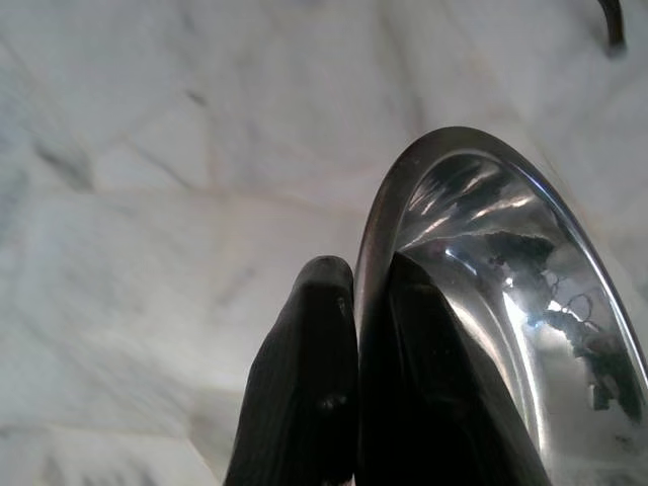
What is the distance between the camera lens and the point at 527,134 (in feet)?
2.395

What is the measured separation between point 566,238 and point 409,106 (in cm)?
60.3

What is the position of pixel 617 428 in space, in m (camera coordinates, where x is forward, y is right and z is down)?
(0.167, 0.118, 0.075)

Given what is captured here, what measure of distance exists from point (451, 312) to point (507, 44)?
83.7cm

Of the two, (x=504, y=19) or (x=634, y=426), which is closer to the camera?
(x=634, y=426)

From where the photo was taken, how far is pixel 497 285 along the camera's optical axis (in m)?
0.177

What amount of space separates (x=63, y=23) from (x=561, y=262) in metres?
0.926

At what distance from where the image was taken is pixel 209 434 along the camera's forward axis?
2.157 ft

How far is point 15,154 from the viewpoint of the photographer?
73.4 cm

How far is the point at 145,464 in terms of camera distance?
2.162 feet

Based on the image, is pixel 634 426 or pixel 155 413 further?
pixel 155 413

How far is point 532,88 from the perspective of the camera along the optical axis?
74.1cm

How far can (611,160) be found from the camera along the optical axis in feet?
2.393

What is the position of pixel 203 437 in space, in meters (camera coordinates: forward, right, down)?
(0.657, -0.200, 0.311)

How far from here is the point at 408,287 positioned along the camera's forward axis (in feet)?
0.245

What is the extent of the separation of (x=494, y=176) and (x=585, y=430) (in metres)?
0.114

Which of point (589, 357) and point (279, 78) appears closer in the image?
point (589, 357)
